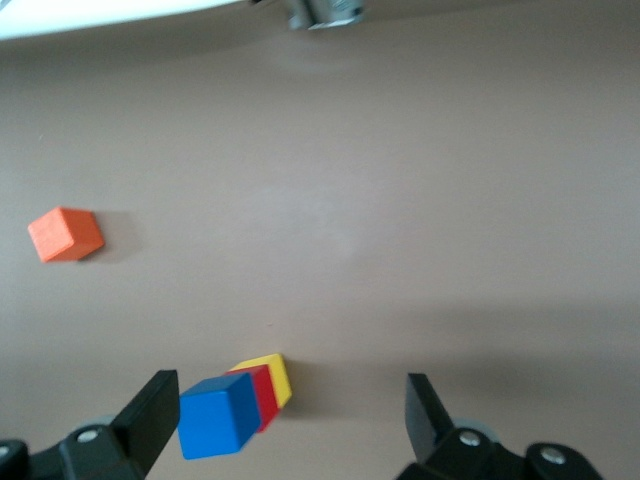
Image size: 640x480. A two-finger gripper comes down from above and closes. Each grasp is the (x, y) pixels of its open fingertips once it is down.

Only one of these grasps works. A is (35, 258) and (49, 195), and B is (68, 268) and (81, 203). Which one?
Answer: B

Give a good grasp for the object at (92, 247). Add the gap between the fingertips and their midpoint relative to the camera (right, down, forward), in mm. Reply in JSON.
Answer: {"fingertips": [[65, 204], [75, 268]], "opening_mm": 81, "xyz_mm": [-310, -6, 472]}

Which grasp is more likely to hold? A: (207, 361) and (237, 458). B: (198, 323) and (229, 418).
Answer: A

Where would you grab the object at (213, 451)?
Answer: [[192, 376], [254, 451]]

